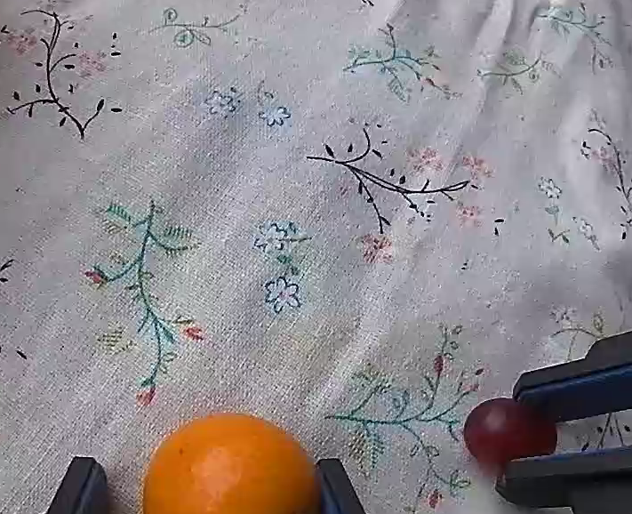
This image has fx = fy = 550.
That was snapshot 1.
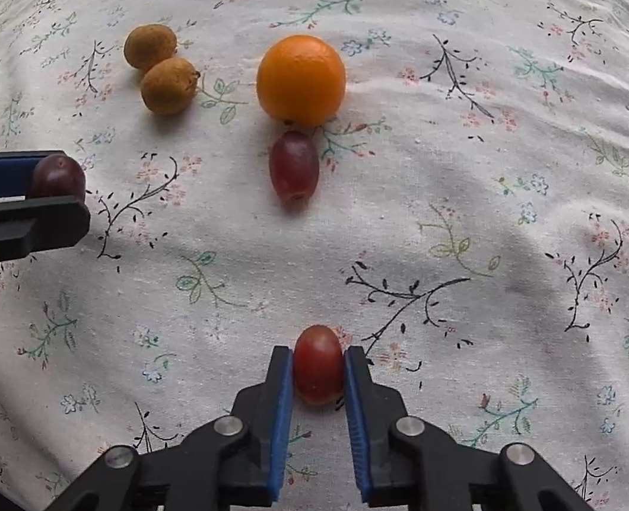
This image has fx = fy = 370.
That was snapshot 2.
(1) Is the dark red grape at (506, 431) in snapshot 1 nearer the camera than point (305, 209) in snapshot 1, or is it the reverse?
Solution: The dark red grape at (506, 431) in snapshot 1
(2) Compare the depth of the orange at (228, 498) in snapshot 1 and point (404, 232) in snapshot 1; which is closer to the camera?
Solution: The orange at (228, 498) in snapshot 1
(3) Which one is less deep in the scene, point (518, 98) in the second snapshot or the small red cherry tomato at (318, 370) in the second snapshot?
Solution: The small red cherry tomato at (318, 370) in the second snapshot
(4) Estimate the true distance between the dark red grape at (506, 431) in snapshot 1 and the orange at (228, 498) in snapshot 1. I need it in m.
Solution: 0.07 m
